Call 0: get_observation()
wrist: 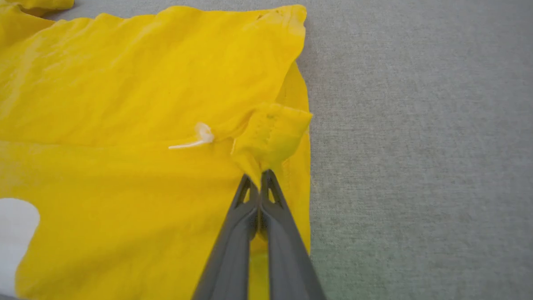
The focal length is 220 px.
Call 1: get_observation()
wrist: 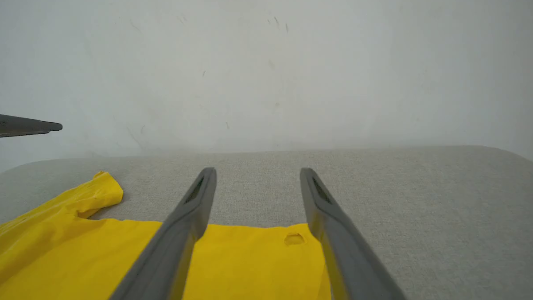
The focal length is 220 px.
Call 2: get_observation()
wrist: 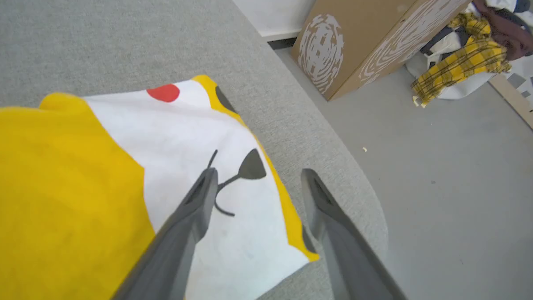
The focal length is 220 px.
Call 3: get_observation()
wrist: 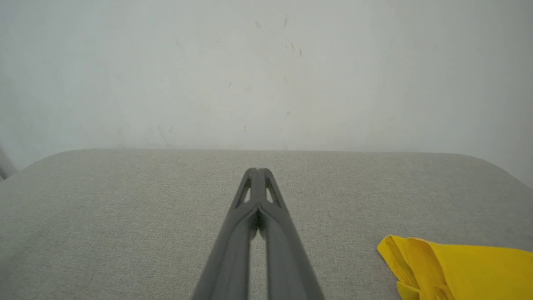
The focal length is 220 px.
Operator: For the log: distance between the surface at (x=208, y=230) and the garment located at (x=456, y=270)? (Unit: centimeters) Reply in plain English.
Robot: They're about 25.8 cm apart.
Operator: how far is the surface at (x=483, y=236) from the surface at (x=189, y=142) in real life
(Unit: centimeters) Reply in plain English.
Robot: 67.3 cm
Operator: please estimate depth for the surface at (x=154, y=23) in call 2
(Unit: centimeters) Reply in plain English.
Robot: 20.2 cm, roughly.
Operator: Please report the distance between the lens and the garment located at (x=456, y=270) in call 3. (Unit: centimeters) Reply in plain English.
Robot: Approximately 19.0 cm.
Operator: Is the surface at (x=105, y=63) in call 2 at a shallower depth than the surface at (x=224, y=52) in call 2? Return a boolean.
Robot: true
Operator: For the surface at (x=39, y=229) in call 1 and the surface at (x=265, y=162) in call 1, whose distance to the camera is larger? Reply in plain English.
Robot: The surface at (x=265, y=162) in call 1.
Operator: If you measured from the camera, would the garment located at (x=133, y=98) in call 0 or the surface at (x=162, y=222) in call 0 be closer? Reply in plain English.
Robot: The surface at (x=162, y=222) in call 0 is the nearer one.
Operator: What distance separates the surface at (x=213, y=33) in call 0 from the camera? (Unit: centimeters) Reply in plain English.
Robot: 17.7 cm from the camera.
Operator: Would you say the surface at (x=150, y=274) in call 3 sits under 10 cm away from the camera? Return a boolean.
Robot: false
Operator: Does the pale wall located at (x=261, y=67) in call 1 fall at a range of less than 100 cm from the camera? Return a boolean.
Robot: true
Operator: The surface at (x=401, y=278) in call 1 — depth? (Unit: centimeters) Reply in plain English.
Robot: 20.2 cm, roughly.
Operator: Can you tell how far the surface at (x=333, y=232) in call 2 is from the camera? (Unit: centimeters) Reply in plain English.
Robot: I'd say 7.4 cm.
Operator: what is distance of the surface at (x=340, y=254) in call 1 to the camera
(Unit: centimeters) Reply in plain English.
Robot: About 6.7 cm.
